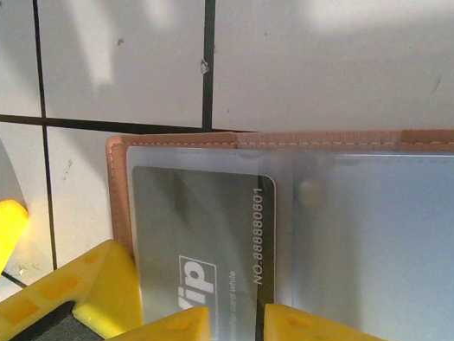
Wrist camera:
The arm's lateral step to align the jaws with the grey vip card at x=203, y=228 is 0.010 m to the left.
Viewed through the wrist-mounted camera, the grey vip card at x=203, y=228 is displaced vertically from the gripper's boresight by 0.018 m up.
